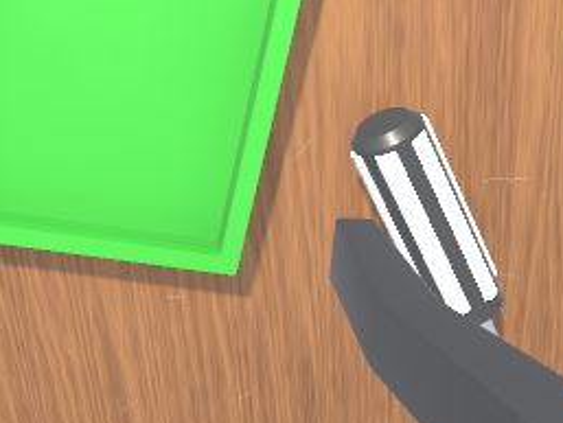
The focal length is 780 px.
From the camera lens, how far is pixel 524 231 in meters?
0.29

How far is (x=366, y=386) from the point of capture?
31.2 centimetres

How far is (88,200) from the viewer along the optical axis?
256mm

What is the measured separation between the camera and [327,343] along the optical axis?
0.30 metres

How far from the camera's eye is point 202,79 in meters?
0.24

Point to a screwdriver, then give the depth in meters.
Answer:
[426, 211], 0.254 meters

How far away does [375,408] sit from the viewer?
0.32 metres
